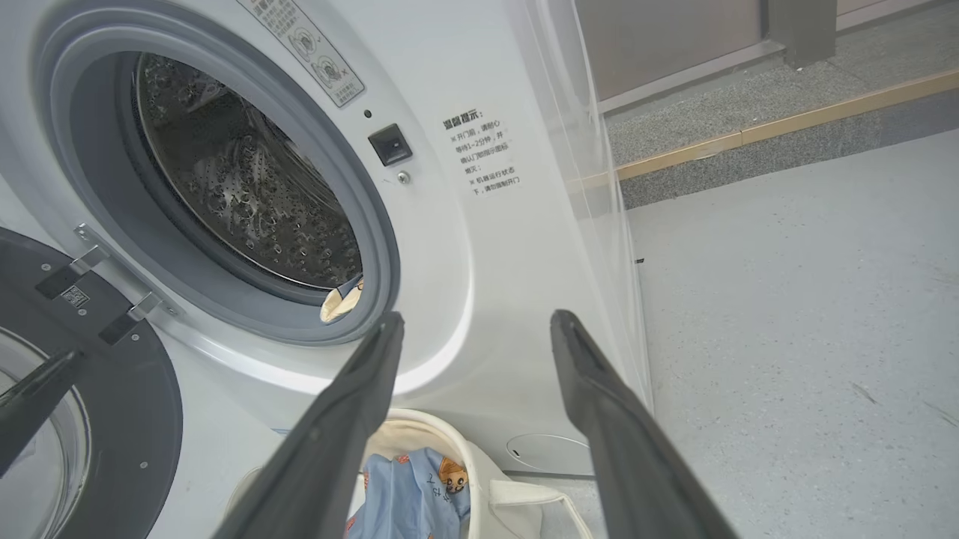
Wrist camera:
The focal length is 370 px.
- What would the sticker at (477,133) measure tip to tip?
- 4.9 cm
- I'm about to grab the sticker at (477,133). How wide is it?
- 3.3 cm
- Say the depth of the sticker at (477,133).
- 20.0 cm
- Looking at this photo, what's the depth of the washing machine?
- 62.5 cm
